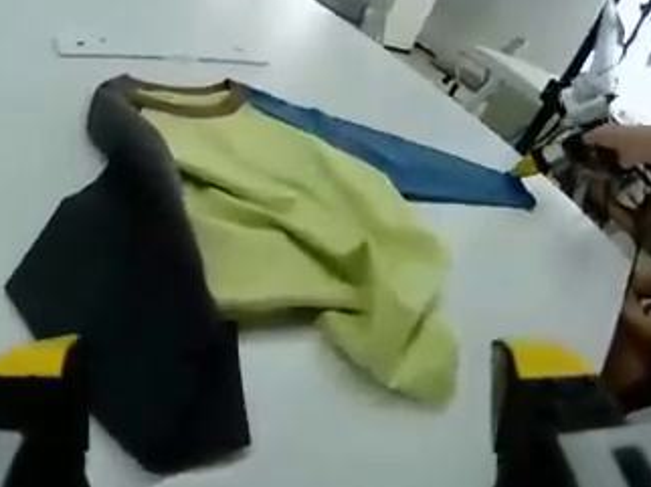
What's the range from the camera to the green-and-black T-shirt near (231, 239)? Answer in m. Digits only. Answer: 0.275
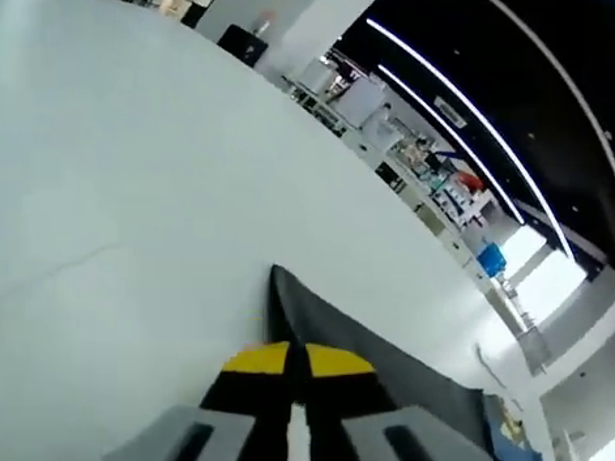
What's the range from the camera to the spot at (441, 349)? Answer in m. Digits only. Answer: 0.297
